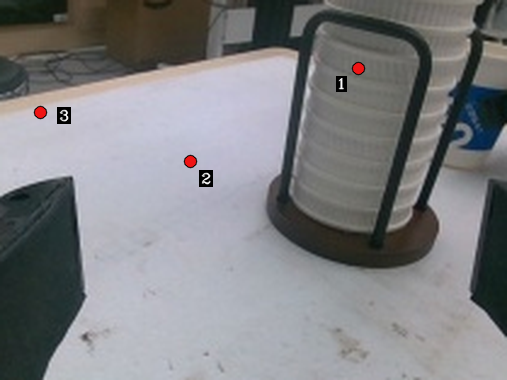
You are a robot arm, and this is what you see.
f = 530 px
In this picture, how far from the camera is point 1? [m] Point 1 sits about 0.268 m away.
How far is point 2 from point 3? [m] It's about 0.144 m.
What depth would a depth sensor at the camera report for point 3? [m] Approximately 0.429 m.
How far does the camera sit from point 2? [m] It's roughly 0.386 m from the lens.
